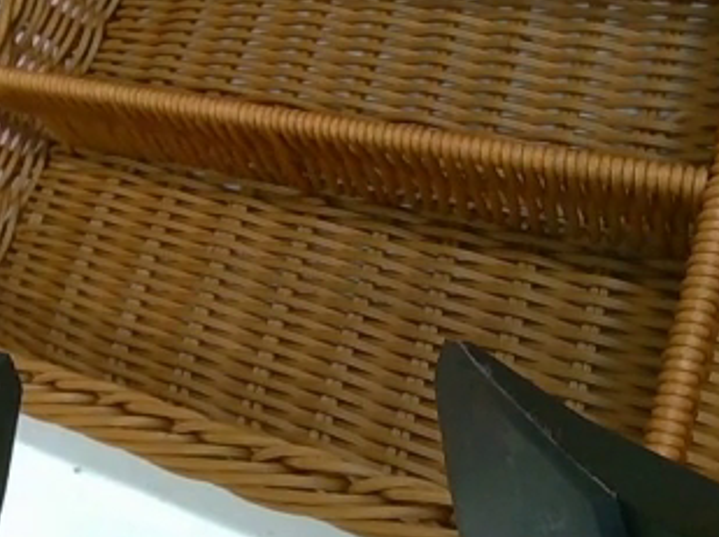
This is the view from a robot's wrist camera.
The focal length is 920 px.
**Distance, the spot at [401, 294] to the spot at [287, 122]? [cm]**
6.8 cm

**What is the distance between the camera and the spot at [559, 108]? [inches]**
12.0 in

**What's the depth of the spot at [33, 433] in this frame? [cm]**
33.3 cm

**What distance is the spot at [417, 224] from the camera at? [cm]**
30.5 cm

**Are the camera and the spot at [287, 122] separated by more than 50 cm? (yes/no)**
no

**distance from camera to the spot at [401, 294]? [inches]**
11.8 in

